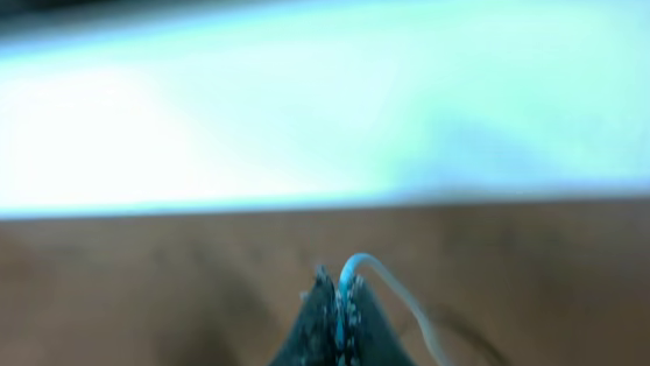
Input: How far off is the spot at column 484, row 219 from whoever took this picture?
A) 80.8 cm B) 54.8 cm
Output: B)
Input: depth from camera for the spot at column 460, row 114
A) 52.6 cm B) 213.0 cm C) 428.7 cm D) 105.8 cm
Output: A)
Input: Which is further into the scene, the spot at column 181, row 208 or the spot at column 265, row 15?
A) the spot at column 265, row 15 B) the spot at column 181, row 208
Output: B)
